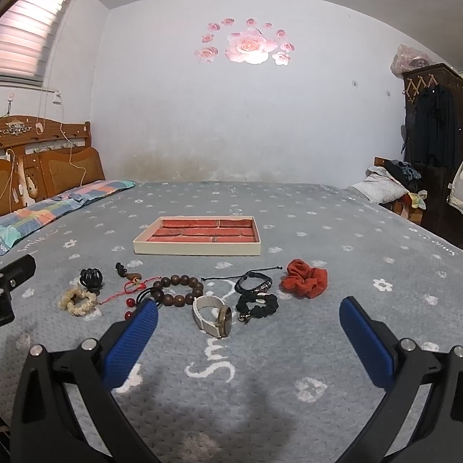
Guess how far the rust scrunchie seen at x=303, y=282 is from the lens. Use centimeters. 37.3 cm
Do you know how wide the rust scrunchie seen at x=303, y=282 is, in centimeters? 7.9 cm
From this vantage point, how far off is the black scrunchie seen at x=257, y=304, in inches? 14.1 in
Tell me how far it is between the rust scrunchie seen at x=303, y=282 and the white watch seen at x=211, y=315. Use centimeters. 16.9 cm
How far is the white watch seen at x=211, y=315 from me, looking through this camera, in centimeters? 32.5 cm
